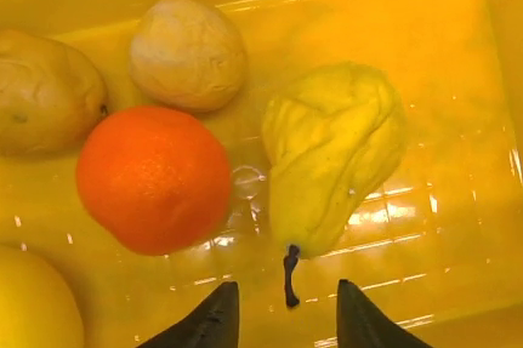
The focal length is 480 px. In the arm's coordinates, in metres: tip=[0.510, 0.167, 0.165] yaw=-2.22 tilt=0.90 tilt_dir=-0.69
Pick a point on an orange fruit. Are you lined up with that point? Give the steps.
Orange fruit: at (152, 172)
Going straight down, the gripper lands at: (279, 270)
Gap right in the image: about -0.060 m
Gap up in the image: about 0.049 m
Image right, in the arm's axes = (cos(yaw), sin(yaw)) = (cos(-2.22), sin(-2.22)) = (-0.605, -0.797)
Image up, in the arm's axes = (-sin(yaw), cos(yaw)) = (0.797, -0.605)
Move = gap right * image right + gap up * image up = -0.060 * (-0.605, -0.797) + 0.049 * (0.797, -0.605) = (0.075, 0.018) m
New position = tip + move = (0.510, 0.167) + (0.075, 0.018) = (0.585, 0.185) m
Distance to move = sqrt(0.075^2 + 0.018^2) = 0.077 m
Lined up (within 0.02 m)? 0.077 >= 0.02, so no
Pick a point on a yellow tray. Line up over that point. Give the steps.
Yellow tray: at (489, 245)
Going straight down, the gripper lands at: (279, 270)
Gap right in the image: about 0.133 m
Gap up in the image: about 0.015 m
Image right, in the arm's axes = (cos(yaw), sin(yaw)) = (cos(-2.22), sin(-2.22)) = (-0.605, -0.797)
Image up, in the arm's axes = (-sin(yaw), cos(yaw)) = (0.797, -0.605)
Move = gap right * image right + gap up * image up = 0.133 * (-0.605, -0.797) + 0.015 * (0.797, -0.605) = (-0.069, -0.115) m
New position = tip + move = (0.510, 0.167) + (-0.069, -0.115) = (0.441, 0.052) m
Distance to move = sqrt((-0.069)^2 + (-0.115)^2) = 0.134 m
Lined up before the move (within 0.02 m)? 0.134 >= 0.02, so no
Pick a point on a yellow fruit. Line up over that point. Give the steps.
Yellow fruit: at (1, 311)
Going straight down, the gripper lands at: (279, 270)
Gap right in the image: about -0.131 m
Gap up in the image: about -0.016 m
Image right, in the arm's axes = (cos(yaw), sin(yaw)) = (cos(-2.22), sin(-2.22)) = (-0.605, -0.797)
Image up, in the arm's axes = (-sin(yaw), cos(yaw)) = (0.797, -0.605)
Move = gap right * image right + gap up * image up = -0.131 * (-0.605, -0.797) + (-0.016) * (0.797, -0.605) = (0.067, 0.114) m
New position = tip + move = (0.510, 0.167) + (0.067, 0.114) = (0.577, 0.281) m
Distance to move = sqrt(0.067^2 + 0.114^2) = 0.132 m
Lined up before the move (within 0.02 m)? 0.132 >= 0.02, so no
